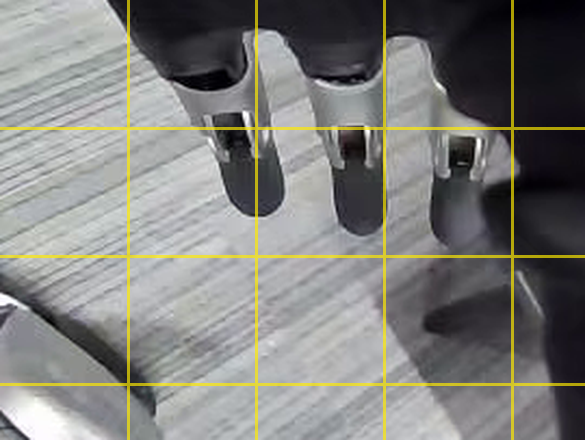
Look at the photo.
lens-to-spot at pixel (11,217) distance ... 59.4 cm
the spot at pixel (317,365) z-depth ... 61.5 cm
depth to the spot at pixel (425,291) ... 65.2 cm
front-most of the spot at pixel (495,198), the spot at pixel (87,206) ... the spot at pixel (495,198)
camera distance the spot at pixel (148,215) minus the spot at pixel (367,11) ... 52.7 cm
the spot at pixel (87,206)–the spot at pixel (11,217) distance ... 5.6 cm
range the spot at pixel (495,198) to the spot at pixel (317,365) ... 55.9 cm
